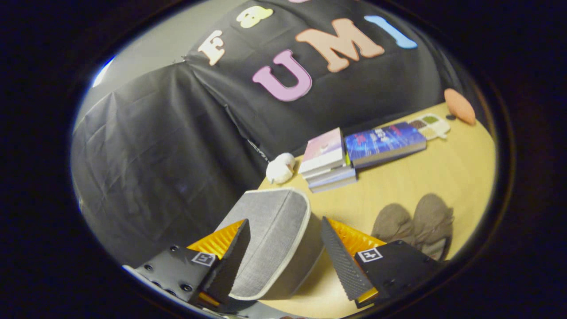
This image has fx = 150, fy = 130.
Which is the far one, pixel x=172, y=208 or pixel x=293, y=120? Comparing how far pixel x=172, y=208 and pixel x=293, y=120 are from the camera, the farther is pixel x=293, y=120.
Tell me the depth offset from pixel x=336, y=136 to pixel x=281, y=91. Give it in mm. Relative to the camera, pixel x=281, y=91 is deeper than pixel x=336, y=136 by 192 millimetres.
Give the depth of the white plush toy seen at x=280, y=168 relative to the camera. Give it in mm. The white plush toy seen at x=280, y=168 sits 636 millimetres from the camera.
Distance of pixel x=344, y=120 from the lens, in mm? The range from the camera to pixel x=344, y=120 is 696 millimetres.
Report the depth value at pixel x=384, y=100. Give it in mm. The z-distance from the camera to pixel x=384, y=100 is 523 millimetres.
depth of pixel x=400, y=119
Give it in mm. From the look of it, pixel x=400, y=119 is 513 millimetres from the camera.
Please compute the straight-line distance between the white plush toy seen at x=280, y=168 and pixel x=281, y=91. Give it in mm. distance from the white plush toy seen at x=280, y=168 to pixel x=281, y=91 is roughly 495 millimetres
